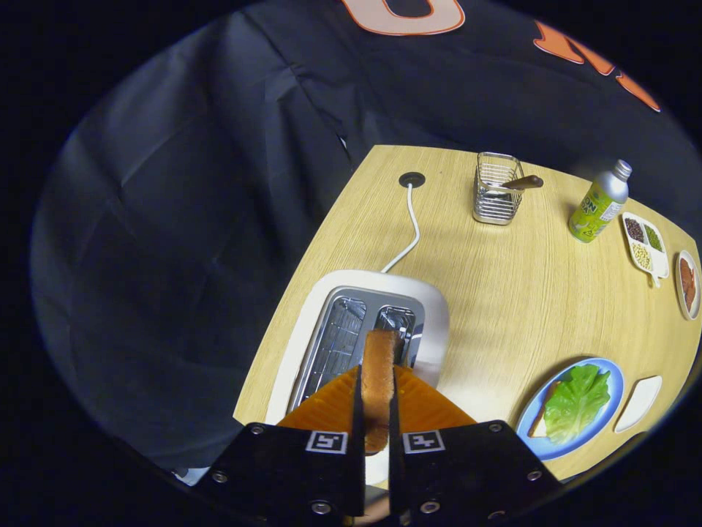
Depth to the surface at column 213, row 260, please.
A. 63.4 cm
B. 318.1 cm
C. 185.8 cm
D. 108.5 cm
A
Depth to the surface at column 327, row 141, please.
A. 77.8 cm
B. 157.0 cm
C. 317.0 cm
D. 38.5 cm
A
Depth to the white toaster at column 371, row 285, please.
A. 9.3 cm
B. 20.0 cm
B
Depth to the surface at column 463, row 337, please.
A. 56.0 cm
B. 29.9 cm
B
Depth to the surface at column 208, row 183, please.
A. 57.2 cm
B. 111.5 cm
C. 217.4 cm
A
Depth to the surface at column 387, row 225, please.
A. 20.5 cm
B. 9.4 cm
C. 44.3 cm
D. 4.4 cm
C
